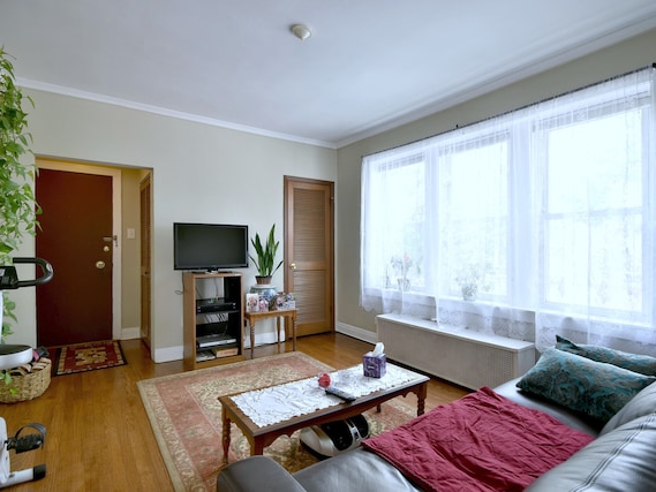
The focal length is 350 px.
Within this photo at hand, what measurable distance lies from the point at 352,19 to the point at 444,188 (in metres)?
1.72

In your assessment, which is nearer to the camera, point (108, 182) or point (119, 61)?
point (119, 61)

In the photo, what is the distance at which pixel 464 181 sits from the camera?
316cm

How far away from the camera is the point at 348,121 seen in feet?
13.3

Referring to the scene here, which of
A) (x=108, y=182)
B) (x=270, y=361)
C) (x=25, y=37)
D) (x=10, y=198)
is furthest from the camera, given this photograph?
(x=108, y=182)

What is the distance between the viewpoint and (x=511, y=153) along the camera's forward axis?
9.26 feet

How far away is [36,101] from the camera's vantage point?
3.04 metres

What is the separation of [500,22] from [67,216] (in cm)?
473

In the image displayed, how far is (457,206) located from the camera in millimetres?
3209

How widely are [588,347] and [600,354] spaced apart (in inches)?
3.3

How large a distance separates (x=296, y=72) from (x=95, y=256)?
335 cm

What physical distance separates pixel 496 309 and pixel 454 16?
7.18 ft

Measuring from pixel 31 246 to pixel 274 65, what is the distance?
8.67 feet

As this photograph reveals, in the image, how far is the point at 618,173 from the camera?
2.25 metres

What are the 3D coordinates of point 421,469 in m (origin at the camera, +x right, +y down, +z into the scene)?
(0.33, 0.79, 1.23)

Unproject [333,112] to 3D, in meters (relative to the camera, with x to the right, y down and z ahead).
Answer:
(0.06, -1.44, 3.75)

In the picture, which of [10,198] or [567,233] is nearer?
[10,198]

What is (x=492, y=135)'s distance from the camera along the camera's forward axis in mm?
2978

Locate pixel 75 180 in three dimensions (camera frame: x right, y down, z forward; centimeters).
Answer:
(-302, -78, 417)

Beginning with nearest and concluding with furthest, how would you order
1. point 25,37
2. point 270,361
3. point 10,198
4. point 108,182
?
1. point 10,198
2. point 25,37
3. point 270,361
4. point 108,182

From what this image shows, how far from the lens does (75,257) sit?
417 centimetres

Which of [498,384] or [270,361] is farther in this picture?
[270,361]

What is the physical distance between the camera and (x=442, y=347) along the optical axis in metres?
3.11
